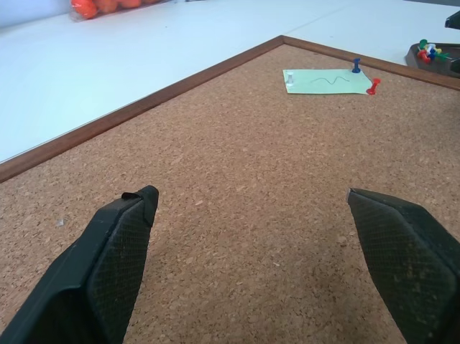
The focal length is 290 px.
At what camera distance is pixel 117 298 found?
0.229 feet

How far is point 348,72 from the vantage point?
0.273 m

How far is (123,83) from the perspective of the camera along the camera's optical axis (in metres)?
0.297

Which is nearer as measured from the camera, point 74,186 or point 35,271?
point 35,271

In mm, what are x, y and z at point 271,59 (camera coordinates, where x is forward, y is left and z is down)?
(305, -45, -125)

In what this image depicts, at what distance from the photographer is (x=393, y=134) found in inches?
7.82

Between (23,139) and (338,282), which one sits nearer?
(338,282)

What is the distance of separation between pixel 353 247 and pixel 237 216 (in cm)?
6.0

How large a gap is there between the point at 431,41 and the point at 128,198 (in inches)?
16.36

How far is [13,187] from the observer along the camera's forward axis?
0.590 ft

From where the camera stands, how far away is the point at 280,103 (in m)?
0.237

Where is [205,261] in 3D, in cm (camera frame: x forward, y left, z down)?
(13.4, 1.2, 4.2)

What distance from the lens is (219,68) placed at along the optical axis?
292mm

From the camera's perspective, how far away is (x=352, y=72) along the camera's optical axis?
0.272 m

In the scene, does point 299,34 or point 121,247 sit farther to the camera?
point 299,34

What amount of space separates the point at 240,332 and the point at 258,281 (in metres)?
0.023
